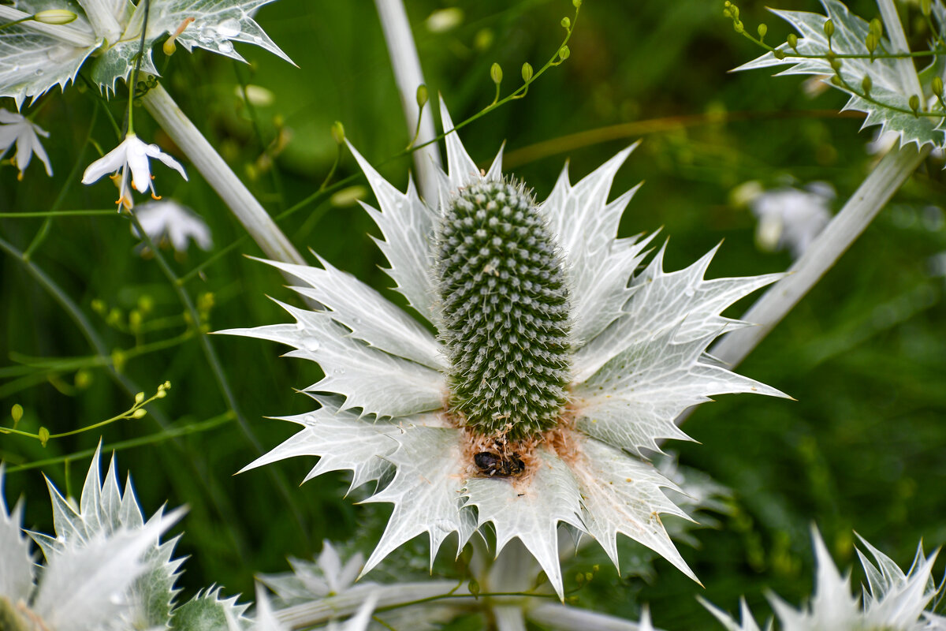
The green spiny flower cone, length end to end?
A: 0.025 metres
B: 0.015 metres
C: 0.039 metres
D: 0.010 metres

C

How far should the jaws open to grab the green spiny flower cone?
A: 0.019 metres
B: 0.031 metres

A

What is the longest dimension of the thistle-like flower at column 510, row 364?
A: 0.291 metres
B: 0.083 metres
C: 0.155 metres

B

